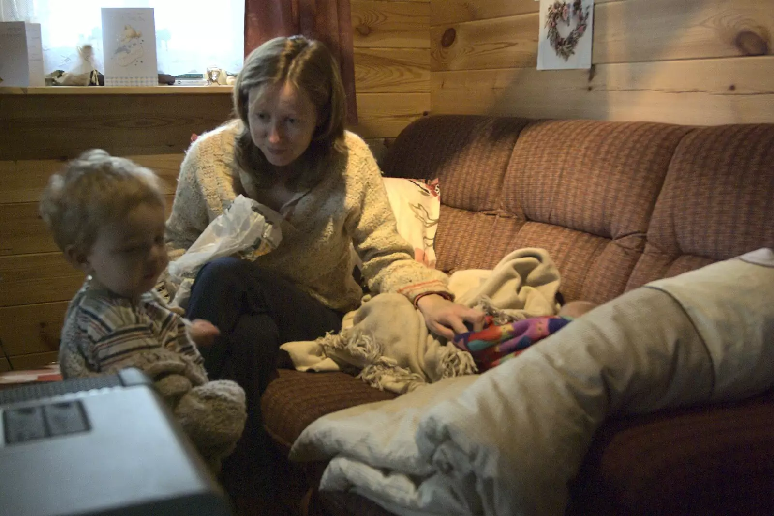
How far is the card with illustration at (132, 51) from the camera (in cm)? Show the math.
Edge pixels: (127, 7), (131, 86)
Physical size ≈ 25.4 cm
Apparent size = √((131 − 127)² + (86 − 7)²) = 79 px
Focal length ≈ 770 px
Distance = focal length × physical size / apparent size = 770 × 25.4 / 79 = 247.6 cm
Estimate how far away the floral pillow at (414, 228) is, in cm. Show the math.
Edge pixels: (418, 179), (418, 261)
Physical size ≈ 26.1 cm
Apparent size = 261 − 179 = 82 px
Distance = focal length × physical size / apparent size = 770 × 26.1 / 82 = 245.1 cm
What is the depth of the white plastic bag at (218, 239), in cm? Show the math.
Edge pixels: (170, 307), (271, 209)
Physical size ≈ 34.0 cm
Apparent size = √((271 − 170)² + (307 − 209)²) = 141 px
Distance = focal length × physical size / apparent size = 770 × 34.0 / 141 = 185.7 cm
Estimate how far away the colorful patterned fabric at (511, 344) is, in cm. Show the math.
Edge pixels: (469, 353), (571, 319)
Physical size ≈ 22.3 cm
Apparent size = √((571 − 469)² + (353 − 319)²) = 108 px
Distance = focal length × physical size / apparent size = 770 × 22.3 / 108 = 159.0 cm
